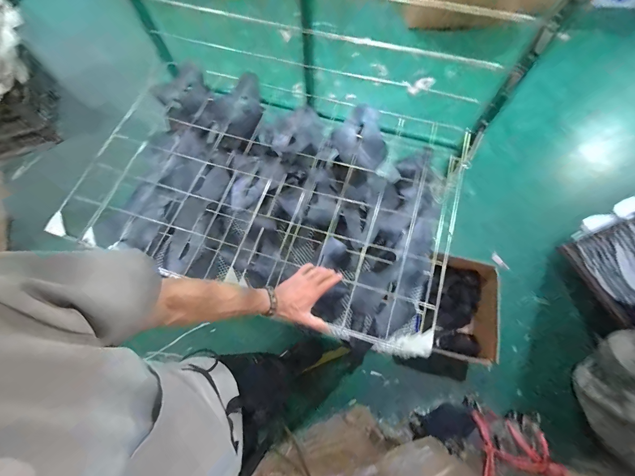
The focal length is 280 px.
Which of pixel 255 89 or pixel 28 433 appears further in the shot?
pixel 255 89

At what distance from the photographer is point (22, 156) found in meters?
1.87

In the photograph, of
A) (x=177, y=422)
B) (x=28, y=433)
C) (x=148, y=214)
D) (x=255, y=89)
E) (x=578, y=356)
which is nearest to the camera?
(x=28, y=433)

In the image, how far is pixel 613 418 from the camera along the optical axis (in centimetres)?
112.8

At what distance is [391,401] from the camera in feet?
4.24

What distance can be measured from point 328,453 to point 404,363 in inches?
20.36

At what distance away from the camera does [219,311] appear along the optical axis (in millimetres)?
491

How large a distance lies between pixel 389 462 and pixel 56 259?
103.5 cm

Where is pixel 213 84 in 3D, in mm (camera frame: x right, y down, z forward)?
(-342, -503, 927)

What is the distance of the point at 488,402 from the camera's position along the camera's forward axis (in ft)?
4.75

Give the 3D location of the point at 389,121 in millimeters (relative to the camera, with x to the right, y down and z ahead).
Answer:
(215, -347, 843)

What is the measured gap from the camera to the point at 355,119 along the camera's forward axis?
2.816 feet

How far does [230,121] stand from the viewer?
86.1cm

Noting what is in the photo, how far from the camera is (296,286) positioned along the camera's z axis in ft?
2.08

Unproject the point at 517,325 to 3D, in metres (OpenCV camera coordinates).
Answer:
(1.030, 0.447, 1.449)

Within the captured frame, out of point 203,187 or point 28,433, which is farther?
point 203,187

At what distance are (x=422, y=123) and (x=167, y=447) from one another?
0.91 m

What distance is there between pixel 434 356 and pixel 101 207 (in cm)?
146.7

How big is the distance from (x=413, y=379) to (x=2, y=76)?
2534 mm

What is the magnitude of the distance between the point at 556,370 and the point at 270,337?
1.42 metres

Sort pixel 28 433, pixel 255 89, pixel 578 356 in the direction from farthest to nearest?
pixel 578 356 > pixel 255 89 > pixel 28 433

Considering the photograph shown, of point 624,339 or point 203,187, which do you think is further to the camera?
point 624,339

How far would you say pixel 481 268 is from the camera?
1.39m
